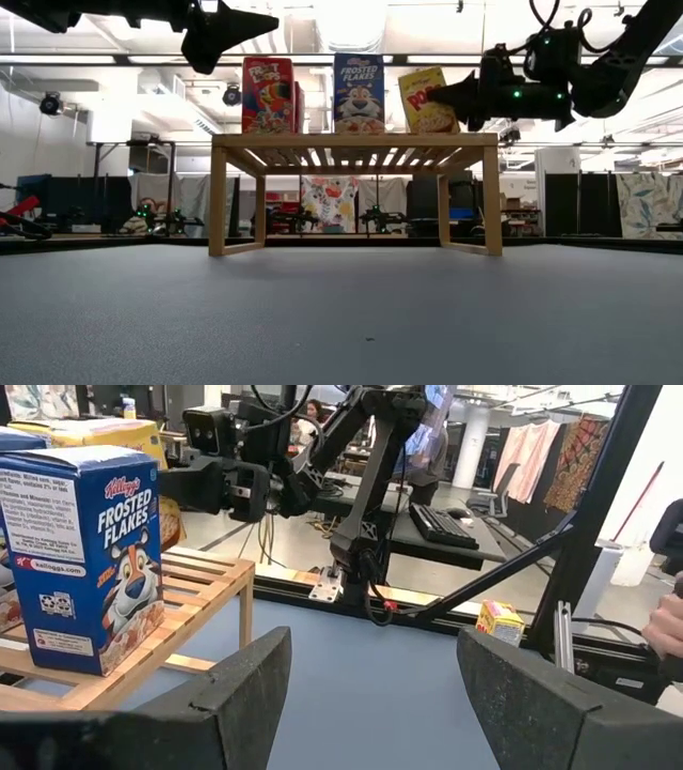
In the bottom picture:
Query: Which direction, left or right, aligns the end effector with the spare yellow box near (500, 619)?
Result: right
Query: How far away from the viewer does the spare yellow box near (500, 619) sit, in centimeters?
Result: 47.0
